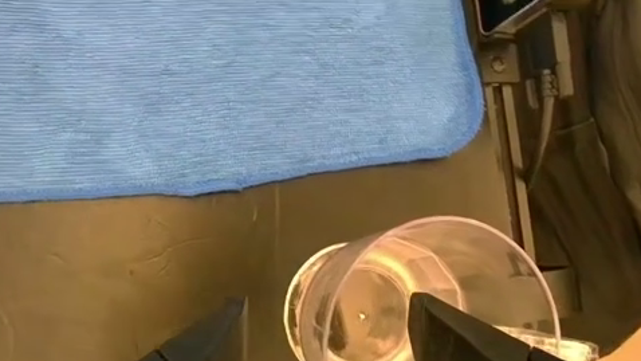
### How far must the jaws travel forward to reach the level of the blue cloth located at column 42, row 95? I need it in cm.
8.9 centimeters

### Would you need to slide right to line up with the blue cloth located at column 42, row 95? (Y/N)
N

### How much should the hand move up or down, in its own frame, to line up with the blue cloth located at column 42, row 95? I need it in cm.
up 5.1 centimeters

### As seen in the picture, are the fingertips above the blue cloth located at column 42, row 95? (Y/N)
N

